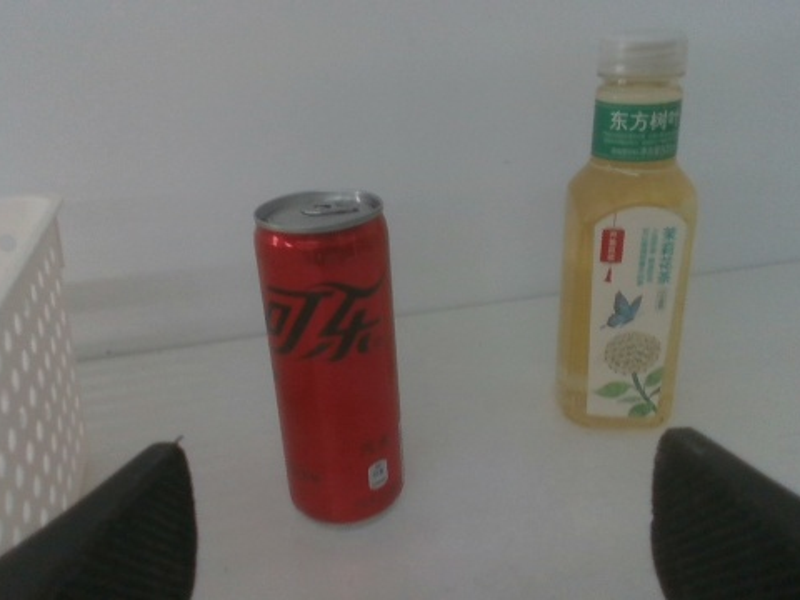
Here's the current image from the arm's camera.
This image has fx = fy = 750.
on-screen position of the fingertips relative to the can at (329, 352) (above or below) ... below
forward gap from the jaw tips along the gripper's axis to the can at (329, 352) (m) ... 0.177
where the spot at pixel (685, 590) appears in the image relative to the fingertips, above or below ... below
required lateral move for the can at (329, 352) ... left
